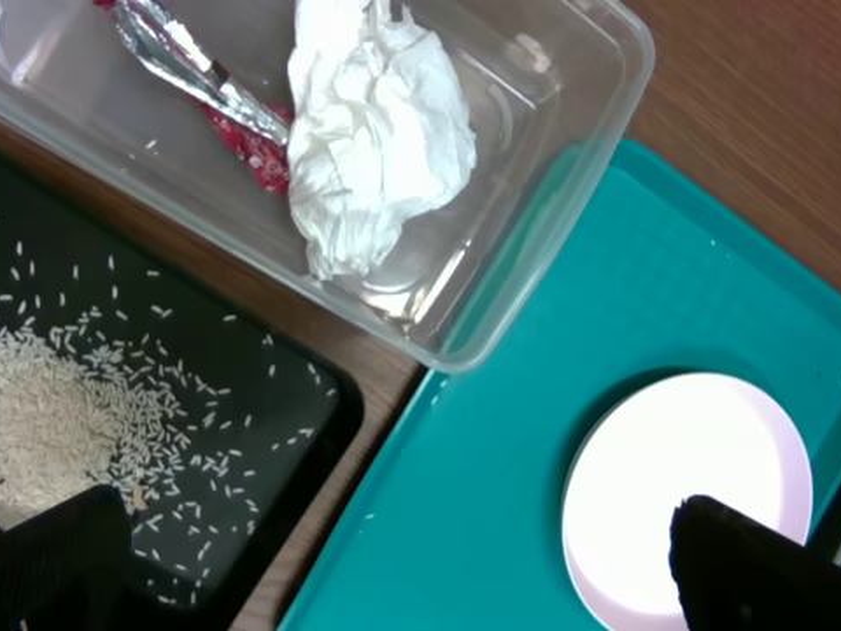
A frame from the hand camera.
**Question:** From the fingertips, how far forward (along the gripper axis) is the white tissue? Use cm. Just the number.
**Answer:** 23.4

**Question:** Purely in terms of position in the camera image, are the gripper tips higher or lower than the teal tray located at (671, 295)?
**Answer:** lower

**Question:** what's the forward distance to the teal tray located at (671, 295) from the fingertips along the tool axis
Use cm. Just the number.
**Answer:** 28.2

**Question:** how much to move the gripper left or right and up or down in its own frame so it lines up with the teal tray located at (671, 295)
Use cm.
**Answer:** right: 18.2; down: 8.3

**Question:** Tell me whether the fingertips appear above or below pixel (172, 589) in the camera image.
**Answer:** above

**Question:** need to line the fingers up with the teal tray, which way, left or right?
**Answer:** right

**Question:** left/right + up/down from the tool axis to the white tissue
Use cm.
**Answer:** left: 1.0; up: 2.6

